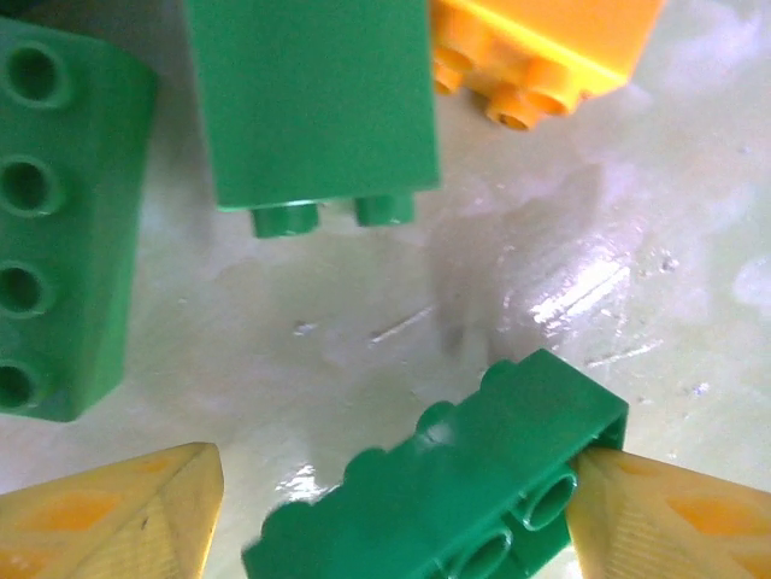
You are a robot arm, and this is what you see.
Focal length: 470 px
From the hand's current position, the green brick at (458, 495) is to the right.
Seen from the camera, the green brick at (458, 495) lies at a depth of 3in.
